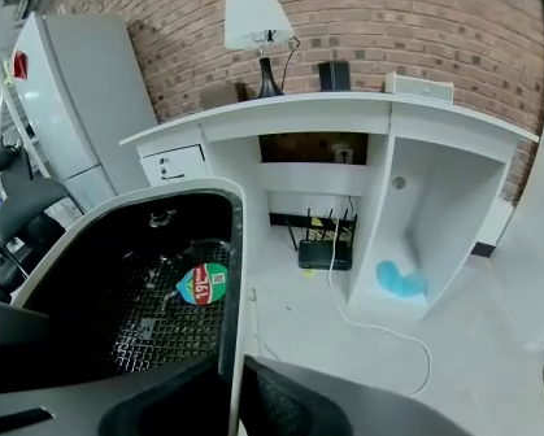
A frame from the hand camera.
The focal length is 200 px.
Q1. Give me the depth of the spot at pixel (368, 326). Give it in cm.
A1. approx. 69.3 cm

Q2. So how far away from us is the spot at pixel (136, 158) in this picture, in cm?
A2. approx. 95.3 cm

Q3. What is the depth value of the spot at pixel (361, 135), in cm?
A3. approx. 95.6 cm

Q4. The spot at pixel (265, 90) or the spot at pixel (164, 335), which one's closer?
A4. the spot at pixel (164, 335)

Q5. is the spot at pixel (287, 188) closer than 40 cm to the camera
A5. no

Q6. If I drew a straight line from the spot at pixel (361, 135) to the spot at pixel (287, 188), how long would it be, in cm?
A6. approx. 45.8 cm

Q7. Please tell me the depth of the spot at pixel (356, 323) as seen from the camera. Give it in cm.
A7. approx. 70.8 cm

